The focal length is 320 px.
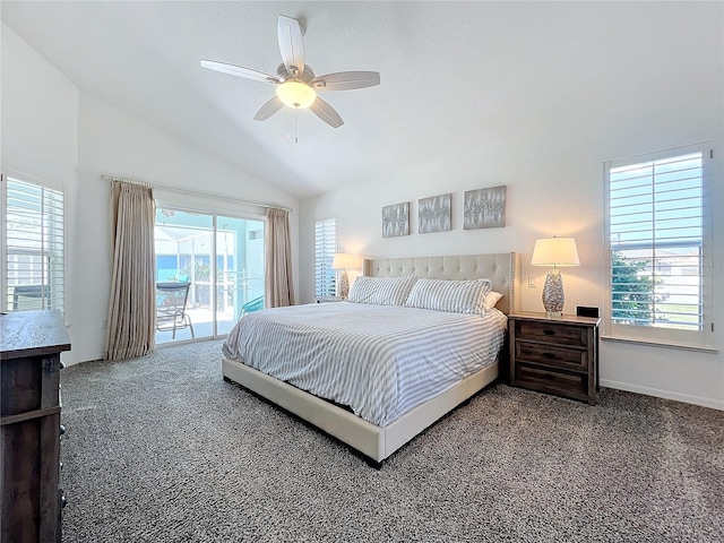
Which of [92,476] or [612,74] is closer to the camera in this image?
[92,476]

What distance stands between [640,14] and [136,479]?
4.24 metres

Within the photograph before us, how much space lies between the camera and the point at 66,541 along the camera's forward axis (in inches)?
52.6

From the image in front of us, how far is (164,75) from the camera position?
3.38m

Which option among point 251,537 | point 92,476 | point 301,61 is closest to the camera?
point 251,537

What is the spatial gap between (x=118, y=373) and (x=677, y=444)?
16.1 feet

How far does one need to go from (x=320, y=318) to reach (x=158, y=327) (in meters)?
3.17

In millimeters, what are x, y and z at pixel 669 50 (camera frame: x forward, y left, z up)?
(2318, -2249, 1620)

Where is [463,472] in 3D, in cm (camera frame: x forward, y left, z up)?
(178, -57, -113)

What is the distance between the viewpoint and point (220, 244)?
17.1ft

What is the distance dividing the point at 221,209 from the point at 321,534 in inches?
190

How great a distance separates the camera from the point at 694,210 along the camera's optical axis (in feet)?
8.57

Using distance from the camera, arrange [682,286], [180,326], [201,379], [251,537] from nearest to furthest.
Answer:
[251,537]
[682,286]
[201,379]
[180,326]

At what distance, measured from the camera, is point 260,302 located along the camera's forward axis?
576cm

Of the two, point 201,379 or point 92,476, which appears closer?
point 92,476

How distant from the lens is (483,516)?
147 centimetres

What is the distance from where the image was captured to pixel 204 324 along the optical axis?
5.12 meters

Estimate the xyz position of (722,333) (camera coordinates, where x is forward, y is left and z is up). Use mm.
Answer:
(2539, -2890, -494)

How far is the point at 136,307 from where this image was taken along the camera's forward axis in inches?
163

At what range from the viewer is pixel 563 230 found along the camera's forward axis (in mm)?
3244

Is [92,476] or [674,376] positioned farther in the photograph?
[674,376]

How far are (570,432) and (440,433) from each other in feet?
2.99

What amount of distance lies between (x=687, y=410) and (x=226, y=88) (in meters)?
5.16
